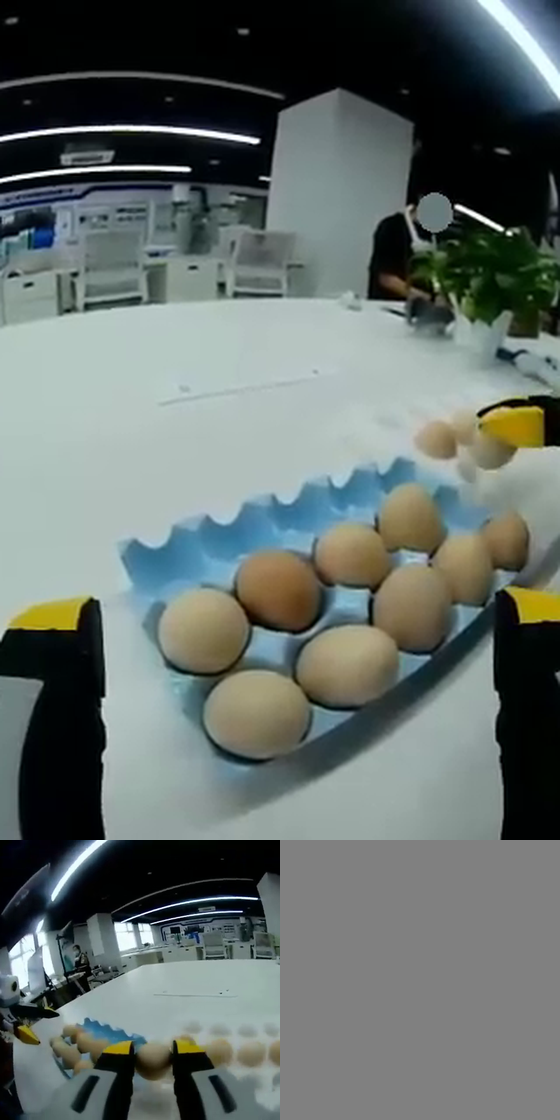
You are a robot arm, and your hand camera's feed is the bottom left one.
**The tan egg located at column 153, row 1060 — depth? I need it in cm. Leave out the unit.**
8.5

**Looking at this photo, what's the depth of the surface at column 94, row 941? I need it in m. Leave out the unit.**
4.215

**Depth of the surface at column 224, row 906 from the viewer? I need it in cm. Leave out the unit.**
424.1

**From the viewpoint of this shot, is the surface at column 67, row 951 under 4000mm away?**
yes

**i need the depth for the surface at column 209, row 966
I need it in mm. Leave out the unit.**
658

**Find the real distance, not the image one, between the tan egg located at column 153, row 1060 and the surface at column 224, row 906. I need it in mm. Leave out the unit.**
7001

